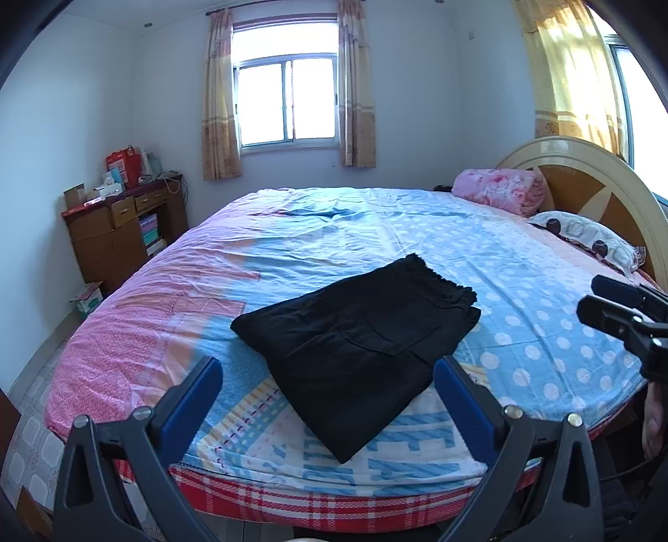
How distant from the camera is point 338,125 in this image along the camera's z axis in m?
1.970

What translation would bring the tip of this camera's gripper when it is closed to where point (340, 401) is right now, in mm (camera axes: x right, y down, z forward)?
(14, 78, 100)

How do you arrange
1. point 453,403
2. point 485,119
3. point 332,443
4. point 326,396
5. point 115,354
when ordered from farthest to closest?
point 485,119, point 115,354, point 326,396, point 332,443, point 453,403

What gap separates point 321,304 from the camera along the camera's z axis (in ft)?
1.114

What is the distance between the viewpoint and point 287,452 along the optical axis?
8.54 inches

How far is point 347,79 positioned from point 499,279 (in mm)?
2174

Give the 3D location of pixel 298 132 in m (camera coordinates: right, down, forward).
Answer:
(-0.263, -1.448, 2.102)

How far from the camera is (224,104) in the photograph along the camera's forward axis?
175.1 cm

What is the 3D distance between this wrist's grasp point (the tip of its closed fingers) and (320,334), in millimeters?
168

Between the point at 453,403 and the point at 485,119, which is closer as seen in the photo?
the point at 453,403

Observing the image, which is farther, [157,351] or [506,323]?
[506,323]

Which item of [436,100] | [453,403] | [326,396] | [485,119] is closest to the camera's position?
[453,403]

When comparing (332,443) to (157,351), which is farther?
(157,351)

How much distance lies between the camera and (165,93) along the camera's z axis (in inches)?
64.94

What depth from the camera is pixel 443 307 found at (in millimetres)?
344

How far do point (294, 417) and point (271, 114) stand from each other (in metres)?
2.540

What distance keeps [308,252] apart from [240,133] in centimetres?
210.9

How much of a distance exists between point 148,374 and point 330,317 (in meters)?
0.264

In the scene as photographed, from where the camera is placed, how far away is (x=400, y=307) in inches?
13.83

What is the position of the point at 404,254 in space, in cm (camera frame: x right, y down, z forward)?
(18.6, -7.5, 59.1)

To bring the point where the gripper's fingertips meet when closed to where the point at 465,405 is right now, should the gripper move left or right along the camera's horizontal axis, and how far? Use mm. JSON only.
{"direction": "right", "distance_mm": 51}

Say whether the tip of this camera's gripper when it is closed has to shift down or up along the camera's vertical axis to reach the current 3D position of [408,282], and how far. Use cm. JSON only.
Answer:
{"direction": "up", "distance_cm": 4.1}

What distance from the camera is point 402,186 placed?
2.269 meters

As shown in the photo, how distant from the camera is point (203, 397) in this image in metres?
0.087

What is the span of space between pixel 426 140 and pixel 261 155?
159.0cm

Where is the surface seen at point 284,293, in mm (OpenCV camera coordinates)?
(-73, 14, 443)

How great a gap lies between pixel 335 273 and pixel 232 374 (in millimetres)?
291
